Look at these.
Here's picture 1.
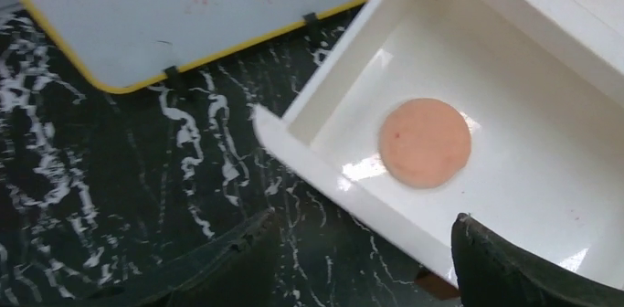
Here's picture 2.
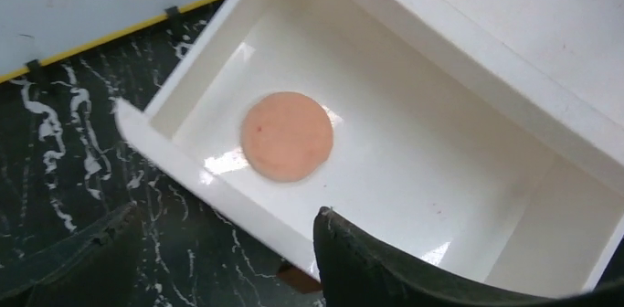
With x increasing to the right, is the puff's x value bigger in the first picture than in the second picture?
yes
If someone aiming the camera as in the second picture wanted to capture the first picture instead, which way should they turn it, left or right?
left
